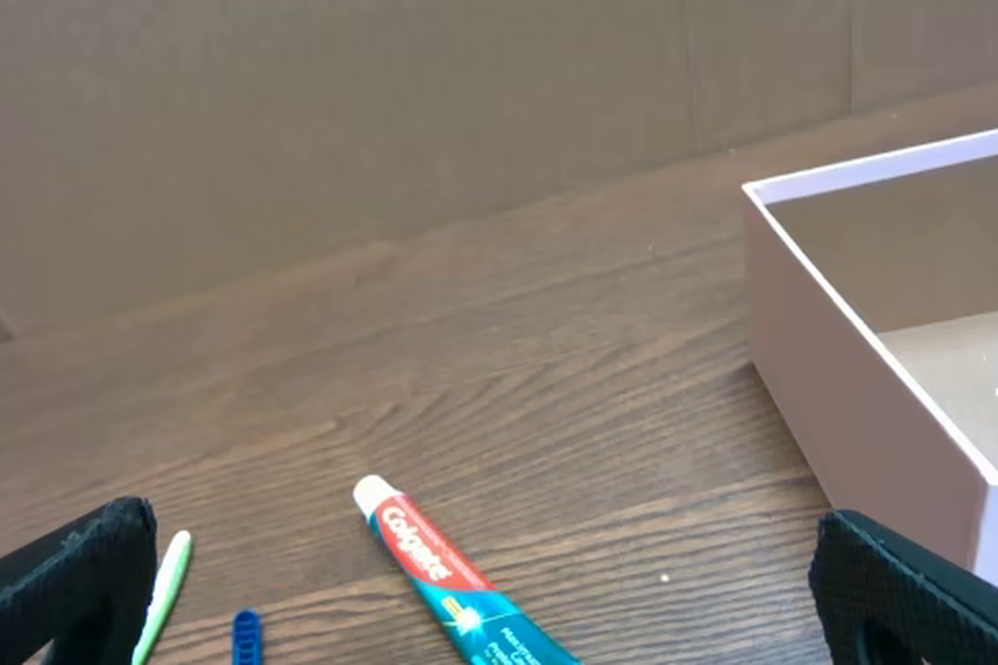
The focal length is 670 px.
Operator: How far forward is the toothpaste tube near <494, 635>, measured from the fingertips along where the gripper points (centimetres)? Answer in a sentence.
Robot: In the gripper's forward direction, the gap from the tips to the toothpaste tube near <494, 635> measures 9.6 cm.
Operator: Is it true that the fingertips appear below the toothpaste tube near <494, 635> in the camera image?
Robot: No.
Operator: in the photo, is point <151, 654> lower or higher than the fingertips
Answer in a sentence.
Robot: In the photo, point <151, 654> appears lower than the fingertips.
